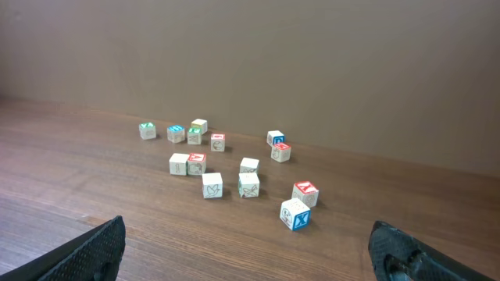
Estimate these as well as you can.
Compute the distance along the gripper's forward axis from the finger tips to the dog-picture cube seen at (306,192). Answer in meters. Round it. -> 0.25 m
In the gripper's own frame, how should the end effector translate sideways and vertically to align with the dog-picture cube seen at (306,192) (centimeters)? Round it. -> Right: 9 cm and down: 17 cm
